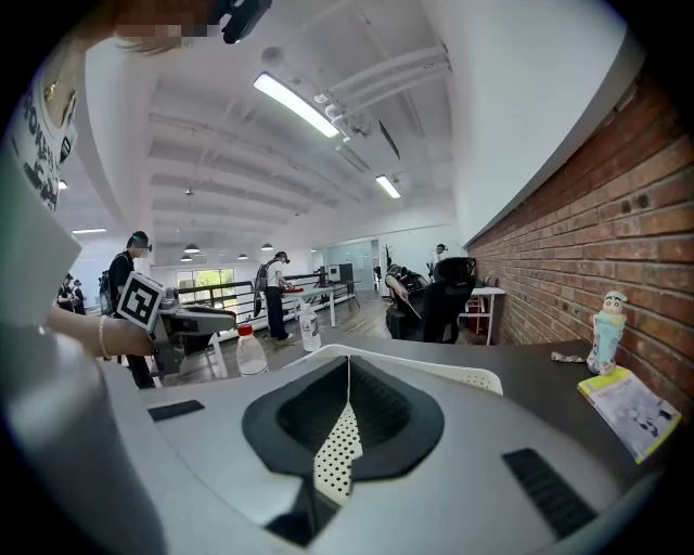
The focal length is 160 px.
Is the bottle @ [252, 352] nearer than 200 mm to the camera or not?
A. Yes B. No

B. No

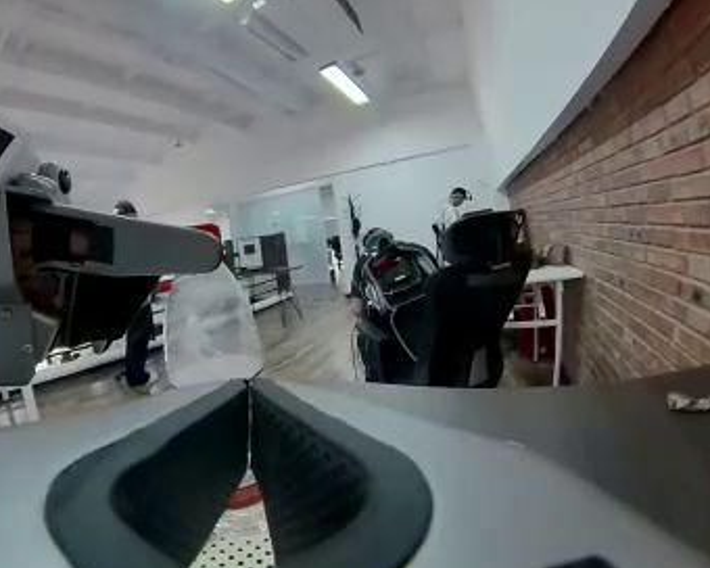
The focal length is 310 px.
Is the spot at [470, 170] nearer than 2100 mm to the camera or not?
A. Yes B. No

B. No

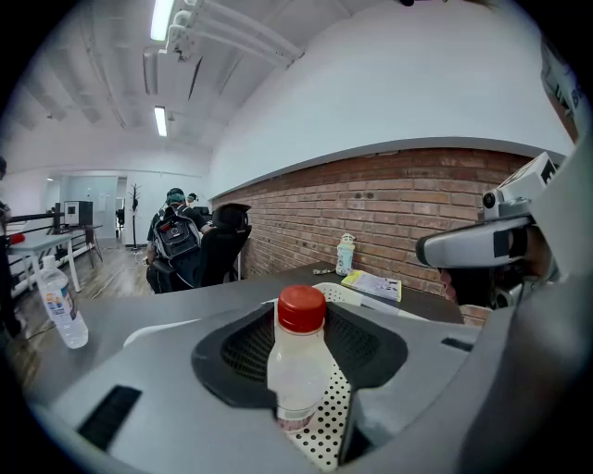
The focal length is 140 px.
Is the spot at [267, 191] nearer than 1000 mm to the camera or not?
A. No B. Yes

A. No

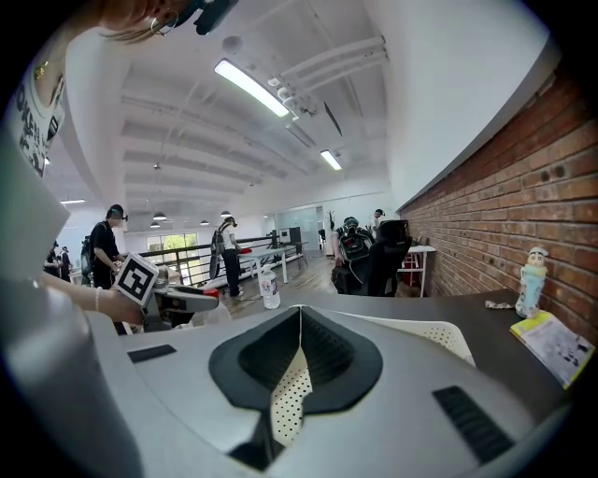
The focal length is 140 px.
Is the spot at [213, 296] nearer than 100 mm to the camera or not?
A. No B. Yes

A. No

